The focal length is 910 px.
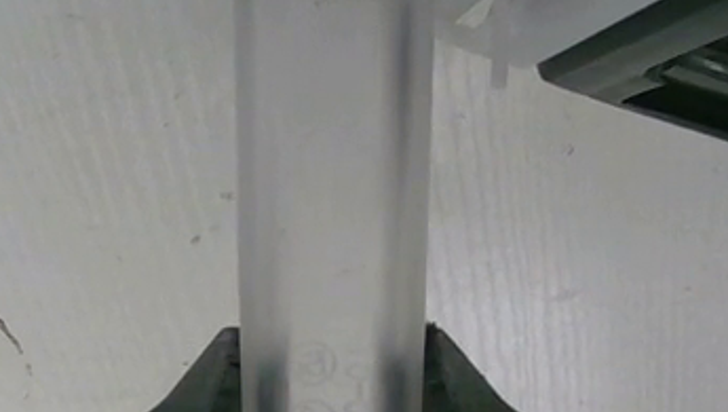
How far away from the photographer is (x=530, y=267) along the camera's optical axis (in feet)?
0.778

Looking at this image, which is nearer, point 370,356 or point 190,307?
point 370,356

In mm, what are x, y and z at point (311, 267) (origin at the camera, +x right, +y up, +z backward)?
(-7, -8, -120)

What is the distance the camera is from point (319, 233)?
4.71 inches

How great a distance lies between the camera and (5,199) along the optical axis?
237 mm

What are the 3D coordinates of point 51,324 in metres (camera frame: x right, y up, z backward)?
(-0.091, -0.034, -0.261)

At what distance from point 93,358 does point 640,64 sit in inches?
7.36

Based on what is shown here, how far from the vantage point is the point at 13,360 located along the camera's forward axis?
10.66 inches

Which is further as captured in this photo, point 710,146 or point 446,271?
point 446,271

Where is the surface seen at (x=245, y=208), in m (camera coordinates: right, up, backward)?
(-0.016, 0.000, -0.121)

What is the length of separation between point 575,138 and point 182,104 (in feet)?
0.306

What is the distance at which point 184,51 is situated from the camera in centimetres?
21.0

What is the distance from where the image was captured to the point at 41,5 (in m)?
0.206

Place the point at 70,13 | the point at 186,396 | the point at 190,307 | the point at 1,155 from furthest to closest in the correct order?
the point at 190,307 → the point at 1,155 → the point at 70,13 → the point at 186,396

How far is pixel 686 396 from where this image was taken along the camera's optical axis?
0.848 ft

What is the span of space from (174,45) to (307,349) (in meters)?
0.110

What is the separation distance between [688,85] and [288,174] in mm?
76

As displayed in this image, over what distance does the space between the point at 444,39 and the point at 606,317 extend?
97 millimetres

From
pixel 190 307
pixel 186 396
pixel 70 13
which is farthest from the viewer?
pixel 190 307

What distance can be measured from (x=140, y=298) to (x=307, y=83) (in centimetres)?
15.4

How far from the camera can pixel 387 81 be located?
4.55 inches

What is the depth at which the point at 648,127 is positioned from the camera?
0.697 ft

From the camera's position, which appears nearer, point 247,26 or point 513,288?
point 247,26
